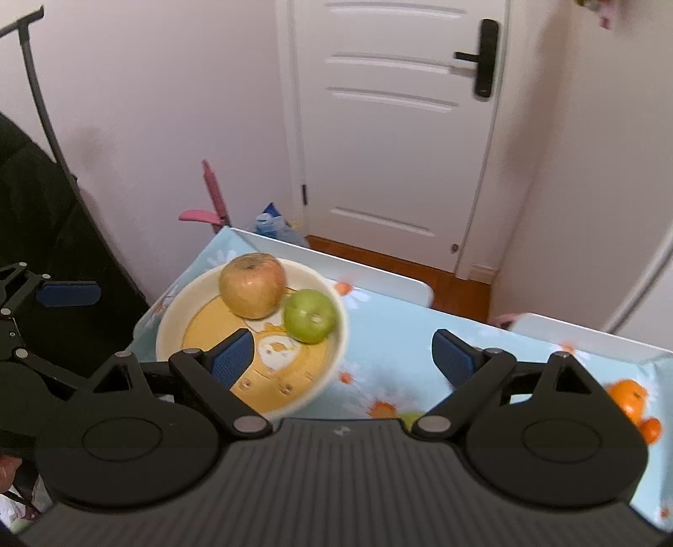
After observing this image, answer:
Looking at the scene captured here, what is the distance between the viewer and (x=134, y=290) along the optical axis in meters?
0.54

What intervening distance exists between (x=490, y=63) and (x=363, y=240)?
0.99m

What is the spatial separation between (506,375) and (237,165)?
3.719 feet

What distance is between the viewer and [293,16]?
0.91 m

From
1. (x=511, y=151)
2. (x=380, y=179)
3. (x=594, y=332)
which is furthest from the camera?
(x=380, y=179)

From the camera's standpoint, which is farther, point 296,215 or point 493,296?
point 296,215

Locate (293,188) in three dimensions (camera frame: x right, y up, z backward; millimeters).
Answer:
(-220, 335, -1467)

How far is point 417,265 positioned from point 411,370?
4.013 ft

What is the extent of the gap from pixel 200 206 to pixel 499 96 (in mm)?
1055

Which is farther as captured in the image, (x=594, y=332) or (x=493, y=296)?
(x=493, y=296)

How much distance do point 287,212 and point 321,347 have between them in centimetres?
125.0

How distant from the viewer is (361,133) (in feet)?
3.79

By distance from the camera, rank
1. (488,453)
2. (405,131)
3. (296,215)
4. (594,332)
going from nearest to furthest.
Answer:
(488,453), (594,332), (405,131), (296,215)

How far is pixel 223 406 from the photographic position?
6.2cm

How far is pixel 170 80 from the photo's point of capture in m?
0.66

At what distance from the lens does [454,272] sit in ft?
4.64

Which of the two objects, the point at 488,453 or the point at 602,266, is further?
the point at 602,266

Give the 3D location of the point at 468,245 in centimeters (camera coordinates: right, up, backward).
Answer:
(56.0, 5.7, -128.8)

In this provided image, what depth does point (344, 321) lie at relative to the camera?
0.30 meters

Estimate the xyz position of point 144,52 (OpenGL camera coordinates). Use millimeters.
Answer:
(-483, 510, -538)

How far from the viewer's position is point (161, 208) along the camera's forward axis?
79.0 centimetres

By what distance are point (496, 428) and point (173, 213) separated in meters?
0.96

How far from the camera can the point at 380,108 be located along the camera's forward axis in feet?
3.48
